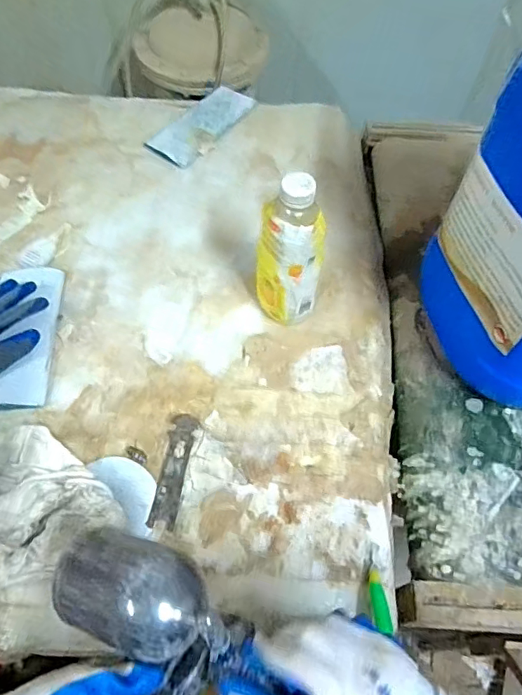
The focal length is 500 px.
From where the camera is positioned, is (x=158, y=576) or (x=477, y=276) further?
(x=477, y=276)

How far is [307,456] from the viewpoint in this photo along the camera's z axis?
0.63 m

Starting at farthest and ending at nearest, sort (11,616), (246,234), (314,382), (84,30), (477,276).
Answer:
(84,30) → (246,234) → (314,382) → (477,276) → (11,616)

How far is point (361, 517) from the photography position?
0.60 metres

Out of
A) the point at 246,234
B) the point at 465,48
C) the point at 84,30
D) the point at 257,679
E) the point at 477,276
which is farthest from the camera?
the point at 84,30

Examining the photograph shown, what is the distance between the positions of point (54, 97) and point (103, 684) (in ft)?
3.43

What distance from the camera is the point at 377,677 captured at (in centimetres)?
31.0

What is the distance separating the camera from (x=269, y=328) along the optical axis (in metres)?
0.73

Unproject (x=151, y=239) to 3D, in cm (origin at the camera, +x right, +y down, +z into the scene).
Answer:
(-18.1, -17.8, 82.9)

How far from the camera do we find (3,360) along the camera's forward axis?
0.66 meters

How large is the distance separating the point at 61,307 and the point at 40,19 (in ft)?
3.67

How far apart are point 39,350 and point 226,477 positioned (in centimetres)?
30.9

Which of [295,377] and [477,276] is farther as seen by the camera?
[295,377]

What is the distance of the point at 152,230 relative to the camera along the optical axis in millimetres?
840

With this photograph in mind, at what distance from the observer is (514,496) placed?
0.62 m

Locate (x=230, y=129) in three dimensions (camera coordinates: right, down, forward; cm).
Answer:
(-5.9, -42.1, 97.5)

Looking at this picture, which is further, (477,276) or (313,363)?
(313,363)

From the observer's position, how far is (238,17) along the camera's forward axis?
1.18 m

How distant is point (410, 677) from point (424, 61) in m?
1.42

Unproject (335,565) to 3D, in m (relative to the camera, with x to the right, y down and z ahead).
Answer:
(0.084, 0.246, 0.567)

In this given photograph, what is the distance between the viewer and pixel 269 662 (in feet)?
1.06

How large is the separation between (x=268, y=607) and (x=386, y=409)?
30.9 centimetres

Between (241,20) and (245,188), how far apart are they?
21.81 inches
